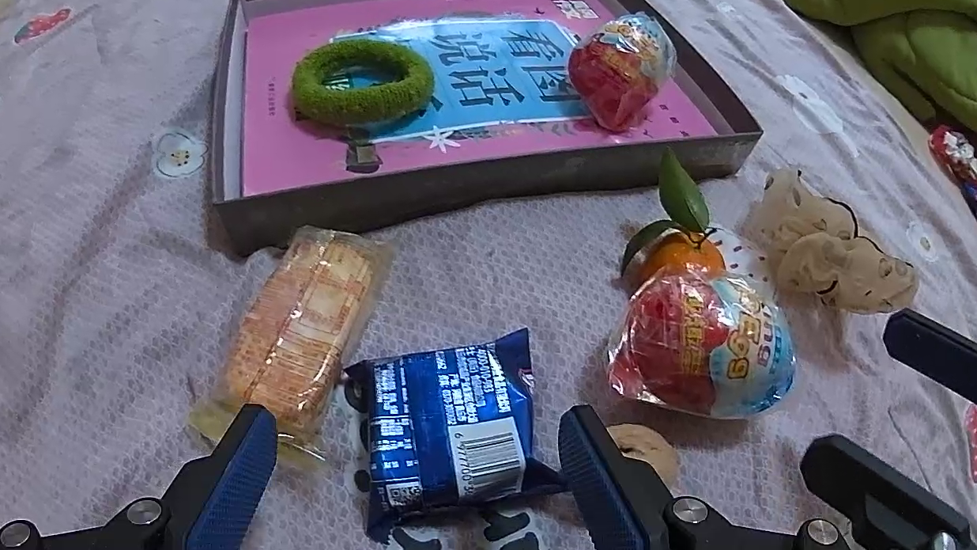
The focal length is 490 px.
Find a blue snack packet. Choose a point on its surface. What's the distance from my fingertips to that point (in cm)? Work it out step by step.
Where the fingertips would meet: at (421, 411), depth ≈ 13.1 cm
Blue snack packet: at (450, 418), depth ≈ 15.3 cm
Forward = object depth − fingertip depth = 15.3 − 13.1 = 2.2 cm
Right of the fingertips ≈ 0.9 cm
Down from the fingertips ≈ 0.8 cm
Straight-line distance = √(forward² + right² + down²) = √(2.2² + 0.9² + 0.8²) = 2.5 cm
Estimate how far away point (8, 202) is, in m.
0.21
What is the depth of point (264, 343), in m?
0.16
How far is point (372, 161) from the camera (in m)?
0.24
